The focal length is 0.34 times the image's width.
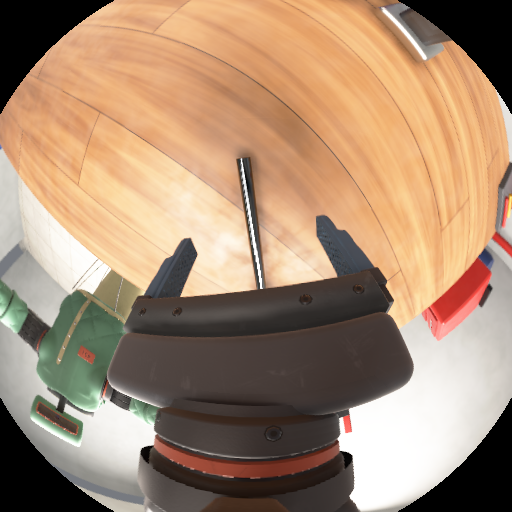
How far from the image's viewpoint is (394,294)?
1.050 ft

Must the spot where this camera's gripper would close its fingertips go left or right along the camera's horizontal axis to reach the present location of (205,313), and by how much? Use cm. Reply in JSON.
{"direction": "left", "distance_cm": 1.6}

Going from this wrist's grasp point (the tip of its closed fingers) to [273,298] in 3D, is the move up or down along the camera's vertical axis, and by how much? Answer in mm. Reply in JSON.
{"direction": "down", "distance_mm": 33}

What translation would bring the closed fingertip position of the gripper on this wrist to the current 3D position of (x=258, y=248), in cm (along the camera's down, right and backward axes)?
(0.8, 0.6, -7.8)

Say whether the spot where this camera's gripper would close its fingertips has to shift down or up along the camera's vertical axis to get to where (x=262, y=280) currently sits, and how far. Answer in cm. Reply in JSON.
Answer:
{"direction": "down", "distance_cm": 5.5}

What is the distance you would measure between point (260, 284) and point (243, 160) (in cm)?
17.7

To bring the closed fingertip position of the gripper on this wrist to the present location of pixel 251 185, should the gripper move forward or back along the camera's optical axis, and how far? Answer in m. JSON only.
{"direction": "forward", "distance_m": 0.031}

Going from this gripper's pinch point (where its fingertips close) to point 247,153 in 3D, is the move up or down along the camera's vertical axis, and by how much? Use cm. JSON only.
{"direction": "up", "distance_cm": 9.6}

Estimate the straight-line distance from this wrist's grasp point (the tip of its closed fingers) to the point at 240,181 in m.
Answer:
0.071

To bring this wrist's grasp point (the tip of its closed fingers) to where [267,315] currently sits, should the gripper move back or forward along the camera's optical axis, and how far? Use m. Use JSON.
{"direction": "back", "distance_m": 0.095}

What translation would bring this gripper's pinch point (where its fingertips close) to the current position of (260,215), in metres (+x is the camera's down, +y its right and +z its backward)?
(-0.033, 0.008, -0.067)

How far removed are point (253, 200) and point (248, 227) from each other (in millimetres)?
35

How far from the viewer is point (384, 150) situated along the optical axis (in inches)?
6.12

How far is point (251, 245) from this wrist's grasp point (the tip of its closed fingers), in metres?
0.076

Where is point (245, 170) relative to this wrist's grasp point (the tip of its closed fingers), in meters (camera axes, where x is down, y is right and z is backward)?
(-0.072, -0.008, -0.019)

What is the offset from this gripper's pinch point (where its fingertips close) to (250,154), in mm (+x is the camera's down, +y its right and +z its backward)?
(-95, -3, -22)

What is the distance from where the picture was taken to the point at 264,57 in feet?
0.331

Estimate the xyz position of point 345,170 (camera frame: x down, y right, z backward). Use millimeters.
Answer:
(-105, 109, -179)

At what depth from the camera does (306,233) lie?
233mm
